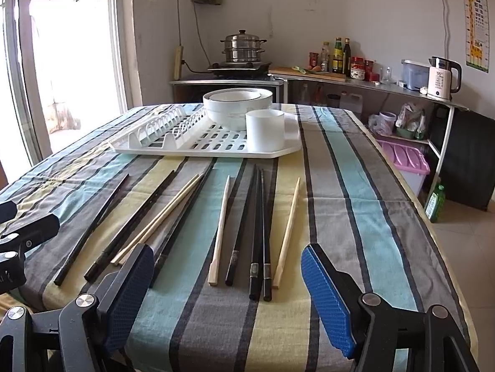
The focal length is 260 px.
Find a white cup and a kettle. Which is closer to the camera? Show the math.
White cup: at (265, 125), depth ≈ 41.2 cm
Kettle: at (437, 85), depth ≈ 94.5 cm
Comparison: 41.2 < 94.5
Answer: white cup
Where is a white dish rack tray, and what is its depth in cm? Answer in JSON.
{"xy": [189, 138], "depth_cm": 52.3}
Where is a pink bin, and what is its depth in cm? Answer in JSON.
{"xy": [409, 161], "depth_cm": 123.2}
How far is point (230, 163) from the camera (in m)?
0.427
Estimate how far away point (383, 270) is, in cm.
21.1
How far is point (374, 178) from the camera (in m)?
0.363
